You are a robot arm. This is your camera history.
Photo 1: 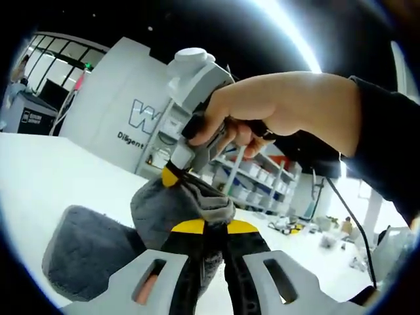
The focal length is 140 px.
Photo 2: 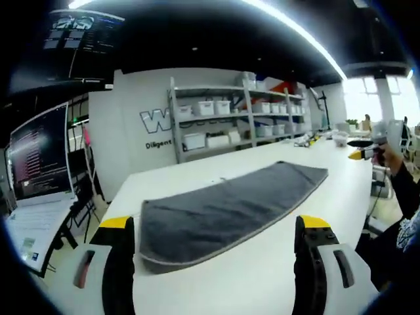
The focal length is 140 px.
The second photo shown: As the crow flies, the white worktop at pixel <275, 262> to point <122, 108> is 2.91 m.
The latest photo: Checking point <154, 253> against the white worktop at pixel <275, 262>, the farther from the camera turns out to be point <154, 253>.
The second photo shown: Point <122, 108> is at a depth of 2.14 m.
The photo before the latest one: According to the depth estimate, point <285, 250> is 0.43 m from the camera.
